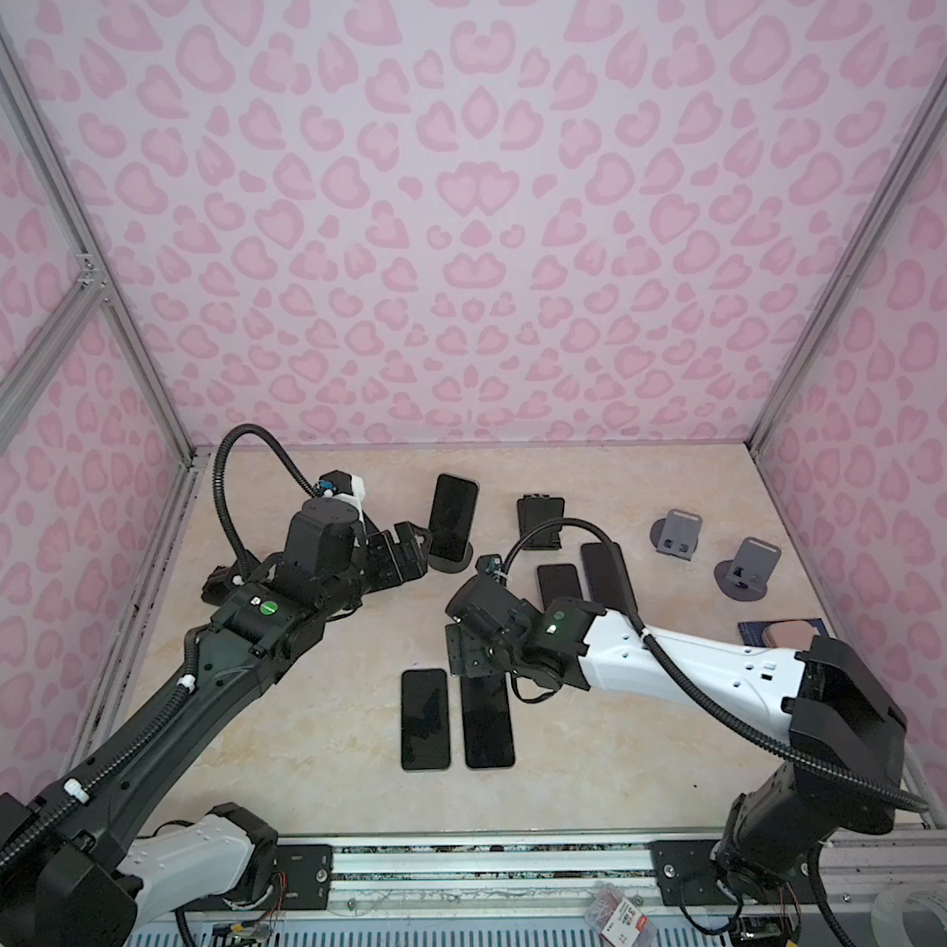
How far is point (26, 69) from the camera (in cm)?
75.8
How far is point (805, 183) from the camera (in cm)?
88.0
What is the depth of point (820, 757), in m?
0.433
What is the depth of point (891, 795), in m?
0.397
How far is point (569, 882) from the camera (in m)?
0.752
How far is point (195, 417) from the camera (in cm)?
119.8
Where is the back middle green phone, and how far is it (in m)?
(454, 509), 0.995 m
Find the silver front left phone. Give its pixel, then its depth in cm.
(601, 566), 104.7 cm
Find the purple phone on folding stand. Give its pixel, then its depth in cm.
(492, 742), 84.5 cm
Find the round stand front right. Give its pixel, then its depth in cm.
(746, 577), 98.0 cm
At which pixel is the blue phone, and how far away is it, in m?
(556, 581), 1.032 m
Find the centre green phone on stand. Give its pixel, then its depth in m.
(425, 745), 0.845 m
